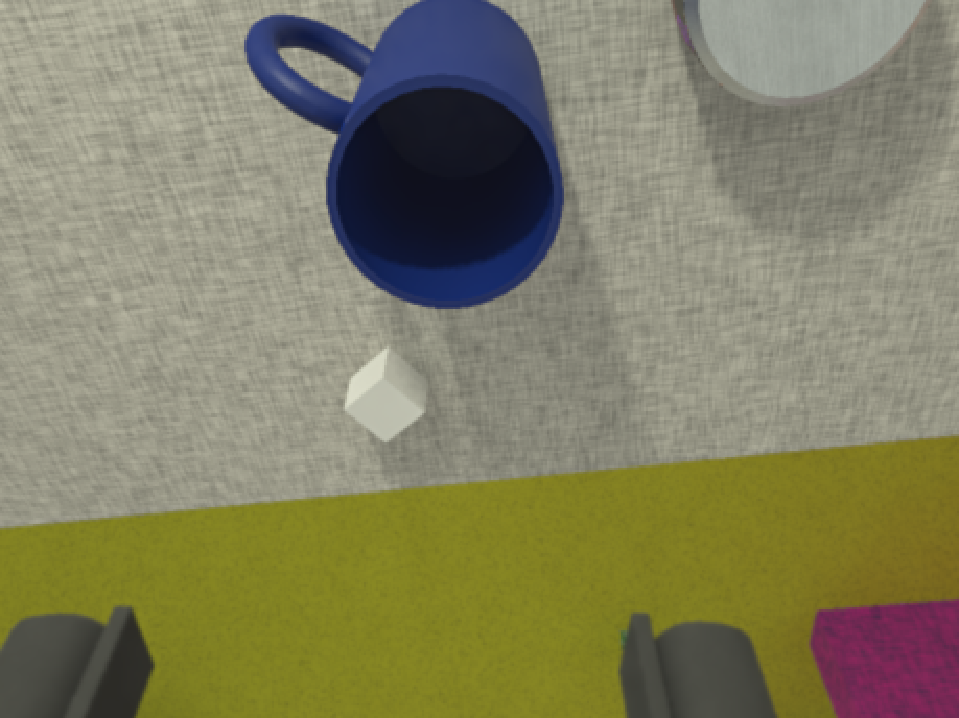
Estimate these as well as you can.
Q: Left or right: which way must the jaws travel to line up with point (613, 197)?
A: Right
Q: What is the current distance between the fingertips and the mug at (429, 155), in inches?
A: 10.8 inches
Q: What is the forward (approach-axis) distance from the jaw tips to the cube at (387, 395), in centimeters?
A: 25.1 centimeters
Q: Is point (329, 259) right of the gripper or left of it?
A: Left
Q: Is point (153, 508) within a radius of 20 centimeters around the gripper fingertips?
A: No
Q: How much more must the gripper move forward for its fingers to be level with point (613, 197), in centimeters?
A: 27.7 centimeters
